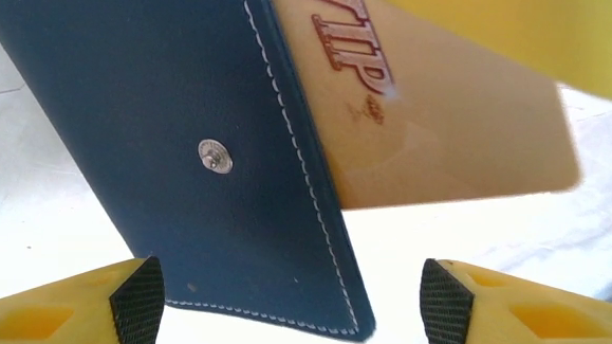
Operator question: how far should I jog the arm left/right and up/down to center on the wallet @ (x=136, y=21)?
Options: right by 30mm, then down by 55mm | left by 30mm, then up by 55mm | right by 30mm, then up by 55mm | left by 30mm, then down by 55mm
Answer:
left by 30mm, then up by 55mm
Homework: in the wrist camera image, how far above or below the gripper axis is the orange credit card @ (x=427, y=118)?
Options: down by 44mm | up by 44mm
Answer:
up by 44mm
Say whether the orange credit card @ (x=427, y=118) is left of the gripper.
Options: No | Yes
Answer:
No
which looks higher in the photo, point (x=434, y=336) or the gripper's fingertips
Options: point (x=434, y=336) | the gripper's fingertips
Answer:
the gripper's fingertips
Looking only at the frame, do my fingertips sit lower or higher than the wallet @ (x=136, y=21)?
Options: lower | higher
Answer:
lower
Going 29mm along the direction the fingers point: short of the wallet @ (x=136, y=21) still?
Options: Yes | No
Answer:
No
